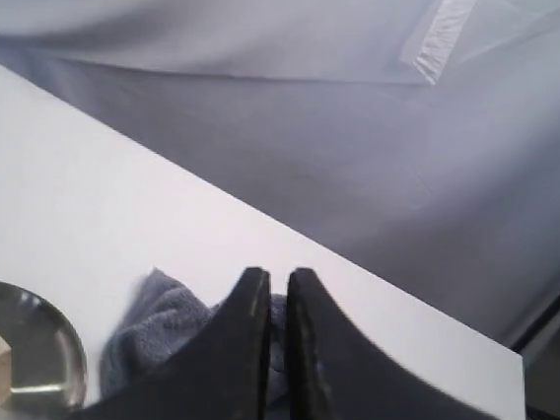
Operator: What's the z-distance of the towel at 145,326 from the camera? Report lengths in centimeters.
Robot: 54.1
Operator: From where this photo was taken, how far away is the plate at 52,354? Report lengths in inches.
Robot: 20.9
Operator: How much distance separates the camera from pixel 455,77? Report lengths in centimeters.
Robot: 104.2
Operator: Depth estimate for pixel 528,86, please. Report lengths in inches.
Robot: 39.5
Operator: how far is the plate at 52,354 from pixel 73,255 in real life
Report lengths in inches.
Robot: 6.0
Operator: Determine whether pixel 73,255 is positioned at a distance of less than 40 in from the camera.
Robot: yes
